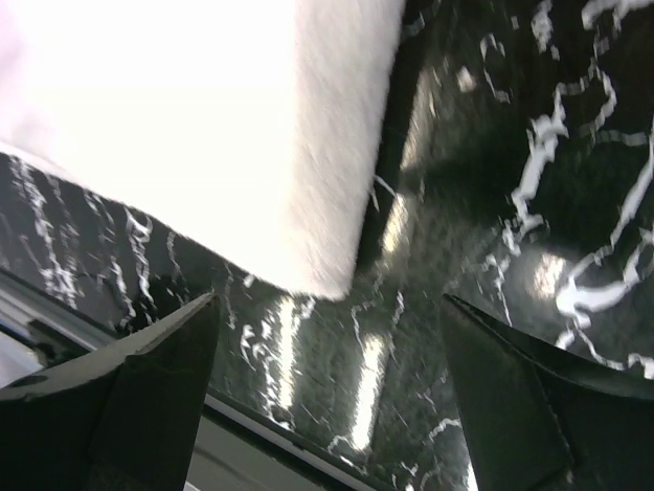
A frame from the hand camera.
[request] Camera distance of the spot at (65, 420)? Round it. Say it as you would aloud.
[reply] six centimetres
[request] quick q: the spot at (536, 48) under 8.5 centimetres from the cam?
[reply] no
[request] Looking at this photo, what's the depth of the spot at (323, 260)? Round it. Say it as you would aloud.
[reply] nineteen centimetres
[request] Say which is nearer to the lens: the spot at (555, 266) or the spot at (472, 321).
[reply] the spot at (472, 321)
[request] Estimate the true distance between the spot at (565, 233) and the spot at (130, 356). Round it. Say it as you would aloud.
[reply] sixteen centimetres
